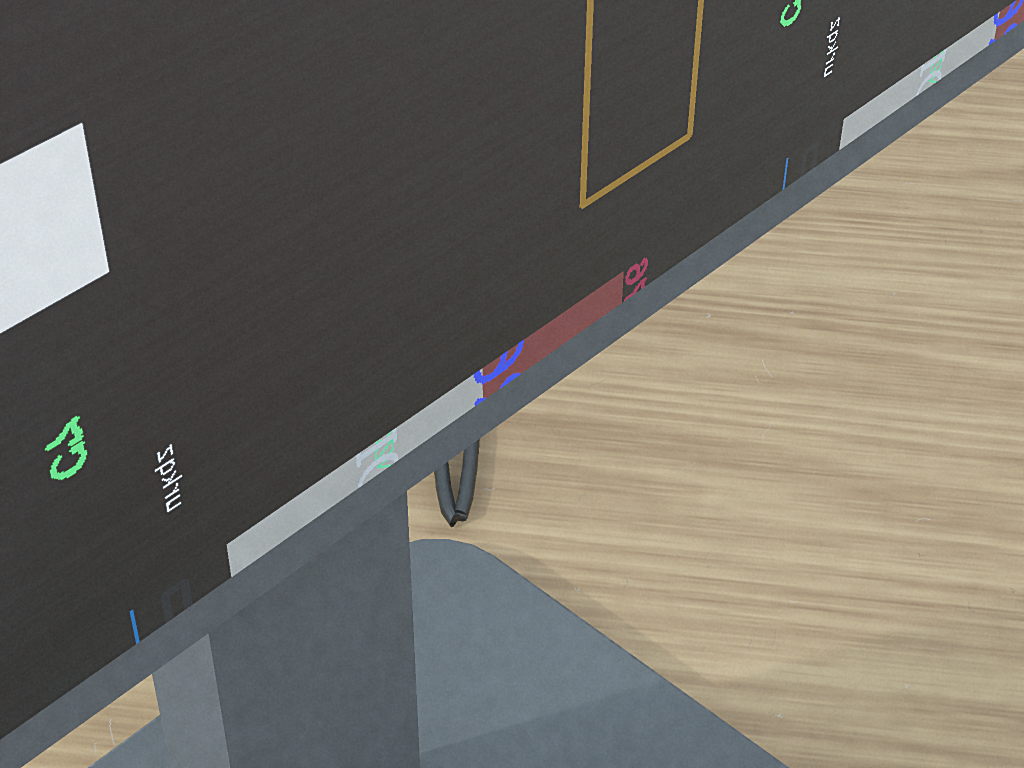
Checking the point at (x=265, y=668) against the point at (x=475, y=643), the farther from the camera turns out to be the point at (x=475, y=643).
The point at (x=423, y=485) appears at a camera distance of 59.4 cm.
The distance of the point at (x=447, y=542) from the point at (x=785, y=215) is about 16.5 cm.
